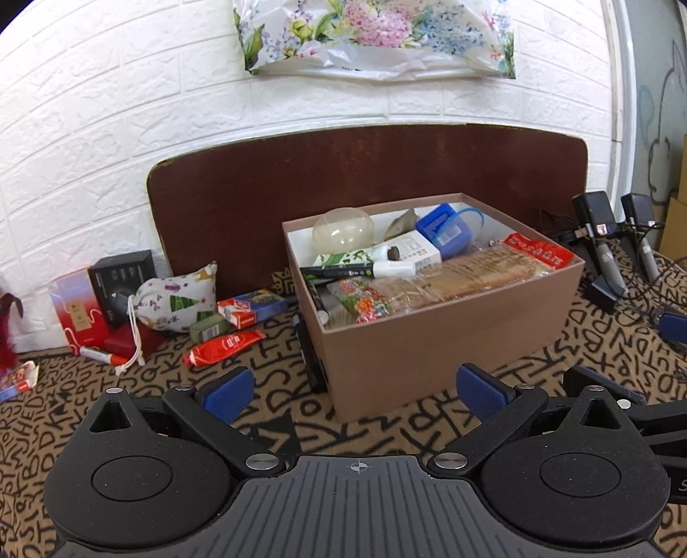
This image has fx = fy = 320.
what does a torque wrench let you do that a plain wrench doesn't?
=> It lets you tighten a fastener to a set torque.
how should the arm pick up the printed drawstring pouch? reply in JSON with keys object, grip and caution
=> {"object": "printed drawstring pouch", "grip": "pinch the fabric body gently from above", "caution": "keep the loose white cord from snagging on nearby items"}
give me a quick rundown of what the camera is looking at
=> An open box packed with mixed items sits on a brown and black patterned surface, with a dark brown board behind it against a white brick-look wall. More small items, including a printed drawstring pouch and some packets, lie to the left. Black gripper parts with blue pads fill the bottom of the view.
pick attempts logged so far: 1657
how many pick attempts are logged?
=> 1657 pick attempts
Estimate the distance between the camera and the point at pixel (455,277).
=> Around 29.3 centimeters.
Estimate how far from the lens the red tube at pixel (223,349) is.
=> Around 38.0 centimeters.
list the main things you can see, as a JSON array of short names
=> ["open box of mixed items", "dark brown board", "printed drawstring pouch", "red packet", "black box", "floral plastic sheet", "black gripper with blue pads"]
